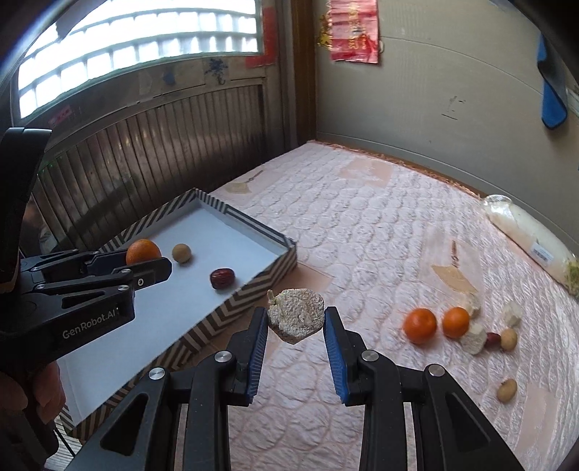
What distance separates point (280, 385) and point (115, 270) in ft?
0.503

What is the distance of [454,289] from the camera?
0.221 m

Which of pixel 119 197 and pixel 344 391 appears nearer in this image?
pixel 344 391

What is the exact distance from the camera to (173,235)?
1.007 ft

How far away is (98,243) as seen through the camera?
1.051ft

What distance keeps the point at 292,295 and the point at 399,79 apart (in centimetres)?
75.2

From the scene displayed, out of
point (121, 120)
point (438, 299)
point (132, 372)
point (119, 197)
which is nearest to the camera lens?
point (132, 372)

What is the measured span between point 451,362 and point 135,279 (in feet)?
0.917

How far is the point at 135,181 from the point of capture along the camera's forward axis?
353mm

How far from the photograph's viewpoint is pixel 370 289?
0.760ft

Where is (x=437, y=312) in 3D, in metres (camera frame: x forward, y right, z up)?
(0.203, 0.162, -0.060)

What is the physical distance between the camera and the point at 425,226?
30.8 centimetres

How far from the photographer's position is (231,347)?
0.278 feet

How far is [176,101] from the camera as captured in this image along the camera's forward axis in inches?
13.49

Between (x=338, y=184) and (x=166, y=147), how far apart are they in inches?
14.58

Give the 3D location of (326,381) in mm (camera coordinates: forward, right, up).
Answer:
(166, 31, -104)

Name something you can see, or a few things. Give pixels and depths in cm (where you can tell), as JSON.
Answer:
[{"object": "long white bag", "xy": [525, 232]}, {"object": "tan fruit", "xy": [508, 339]}, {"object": "pink bedspread", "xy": [362, 232], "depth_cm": 29.8}]

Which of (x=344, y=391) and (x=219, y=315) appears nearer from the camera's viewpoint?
(x=344, y=391)
